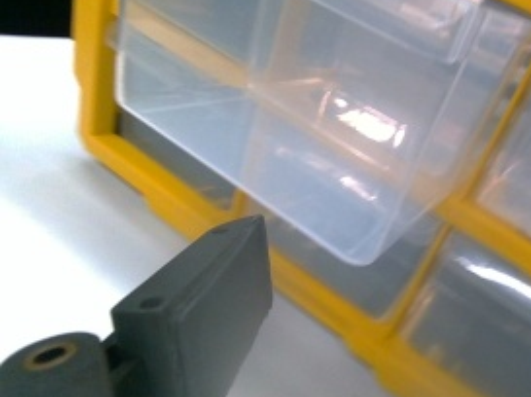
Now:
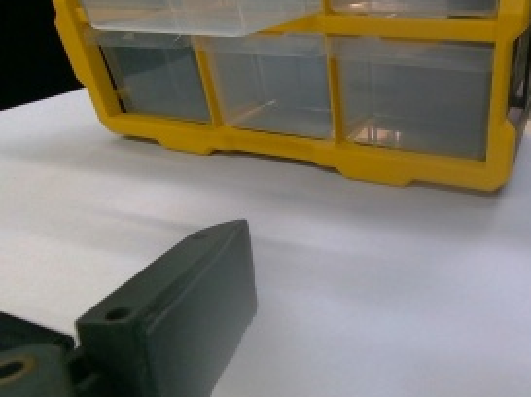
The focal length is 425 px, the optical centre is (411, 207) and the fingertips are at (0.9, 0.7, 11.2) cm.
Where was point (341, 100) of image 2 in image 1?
[417, 297]
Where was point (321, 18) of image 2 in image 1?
[454, 203]
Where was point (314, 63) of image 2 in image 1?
[411, 248]
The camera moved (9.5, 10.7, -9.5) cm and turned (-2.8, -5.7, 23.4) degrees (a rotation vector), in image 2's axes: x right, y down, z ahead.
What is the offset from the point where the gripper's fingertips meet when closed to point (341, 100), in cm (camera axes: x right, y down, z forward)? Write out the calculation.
Match in image 1: (417, 297)
Lens distortion: small
With the camera's turn undone = (417, 297) rotated by (2.8, 5.7, -23.4) degrees = (489, 259)
Disparity in y = 259 - 100 = 159 px
Pixels from centre = 259 - 207 = 52 px
Depth = (focal length * move down - pixels from centre * move ahead) / disparity = (425 * 10.7 - 52 * (-9.5)) / 159 = (4547.5 - (-494)) / 159 = 5041.5 / 159 = 31.7 cm
Right of the camera = (x - centre x) * depth / focal length = (341 - 411) * 31.7 / 425 = -5.2 cm
Down from the camera = (y - centre y) * depth / focal length = (100 - 207) * 31.7 / 425 = -8.0 cm
Offset = (right, down, depth) - fingertips = (-5.2, -8.0, 31.7) - (0.9, 0.7, 11.2) = (-6.1, -8.7, 20.5) cm
Would closing now pinch that exact spot? no
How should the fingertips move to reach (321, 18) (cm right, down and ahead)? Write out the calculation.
Match in image 1: (454, 203)
Lens distortion: small
With the camera's turn undone = (454, 203) rotated by (2.8, 5.7, -23.4) degrees = (487, 157)
Disparity in x = 487 - 321 = 166 px
Pixels from centre = 487 - 411 = 76 px
Depth = (focal length * move right - pixels from centre * move ahead) / disparity = (425 * 9.5 - 76 * (-9.5)) / 166 = (4037.5 - (-722)) / 166 = 4759.5 / 166 = 28.7 cm
Right of the camera = (x - centre x) * depth / focal length = (321 - 411) * 28.7 / 425 = -6.1 cm
Down from the camera = (y - centre y) * depth / focal length = (18 - 207) * 28.7 / 425 = -12.8 cm
Offset = (right, down, depth) - fingertips = (-6.1, -12.8, 28.7) - (0.9, 0.7, 11.2) = (-7.0, -13.5, 17.5) cm
Would closing now pinch that exact spot? no
